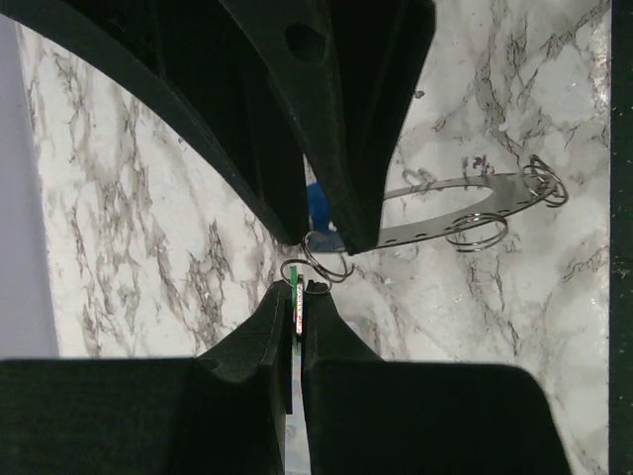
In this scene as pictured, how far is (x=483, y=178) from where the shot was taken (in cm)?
32.7

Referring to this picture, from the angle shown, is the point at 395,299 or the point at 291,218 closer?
the point at 291,218

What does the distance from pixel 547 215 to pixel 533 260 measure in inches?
1.52

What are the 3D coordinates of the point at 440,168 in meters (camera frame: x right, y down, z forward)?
(0.106, -0.065, 0.341)

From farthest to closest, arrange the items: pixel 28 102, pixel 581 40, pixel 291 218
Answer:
pixel 28 102 > pixel 581 40 > pixel 291 218

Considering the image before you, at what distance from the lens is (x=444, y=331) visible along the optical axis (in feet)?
1.17

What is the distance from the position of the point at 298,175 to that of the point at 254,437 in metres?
0.11

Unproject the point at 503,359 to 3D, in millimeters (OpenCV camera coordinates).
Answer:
(161, 103, 337)

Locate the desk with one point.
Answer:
(148, 198)

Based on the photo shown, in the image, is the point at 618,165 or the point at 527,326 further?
the point at 527,326

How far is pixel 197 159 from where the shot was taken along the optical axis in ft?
1.47

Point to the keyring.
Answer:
(410, 237)

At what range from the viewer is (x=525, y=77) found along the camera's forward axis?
0.31 metres

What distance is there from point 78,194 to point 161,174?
163 mm

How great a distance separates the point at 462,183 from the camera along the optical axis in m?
0.34

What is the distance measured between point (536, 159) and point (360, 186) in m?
0.26

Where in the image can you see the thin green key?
(295, 317)

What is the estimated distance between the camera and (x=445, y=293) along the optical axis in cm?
35.1

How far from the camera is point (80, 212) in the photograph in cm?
54.7

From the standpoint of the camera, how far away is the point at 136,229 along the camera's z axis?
50.3 cm
